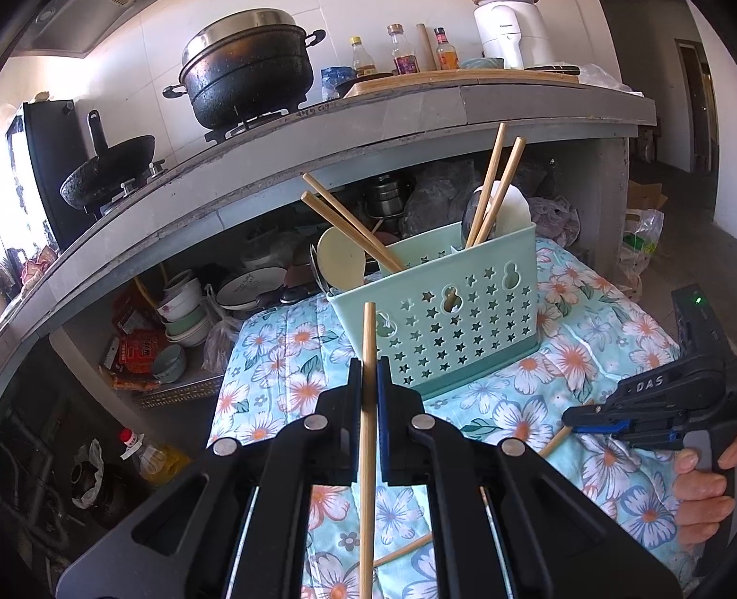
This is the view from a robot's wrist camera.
**Question:** Tell me how far into the scene the surface at [516, 182] sits, measured from the camera. Tell me briefly.
**Answer:** About 628mm from the camera.

**Question:** The surface at [255, 277] is how far from the camera? Tell me briefly.
**Answer:** The depth is 748mm.

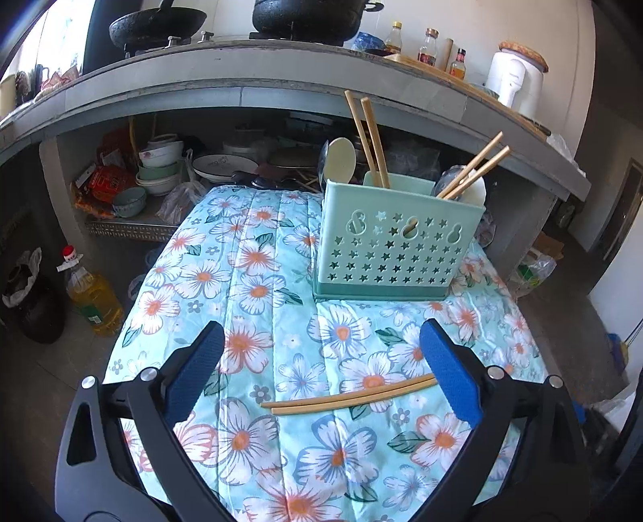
**Question:** Tell me how far into the scene the surface at [441, 373] sits, measured from the camera. Tell me briefly.
**Answer:** About 86mm from the camera.

**Question:** The surface at [126, 223] is how far from the camera? Tell me briefly.
**Answer:** The depth is 513mm.

